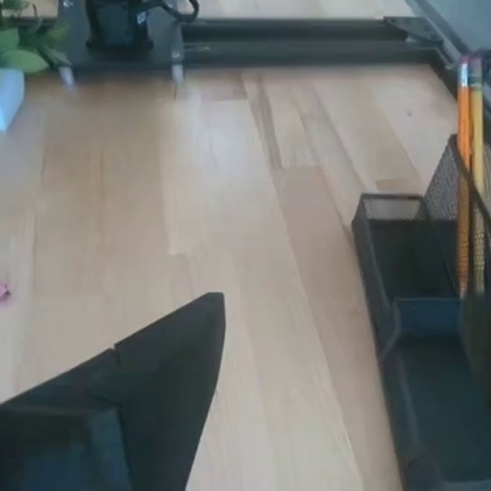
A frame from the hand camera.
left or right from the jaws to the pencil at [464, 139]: Right
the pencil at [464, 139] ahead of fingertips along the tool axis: 20.4 centimetres
